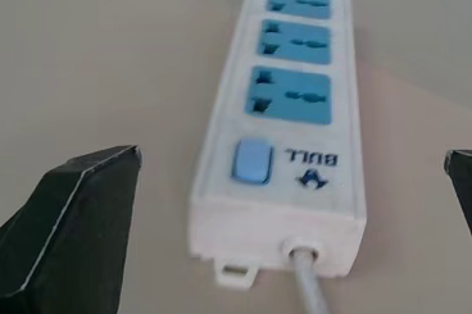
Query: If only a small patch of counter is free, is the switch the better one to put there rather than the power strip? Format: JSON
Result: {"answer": "yes"}
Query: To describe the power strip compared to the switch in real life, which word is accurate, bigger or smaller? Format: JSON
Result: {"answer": "bigger"}
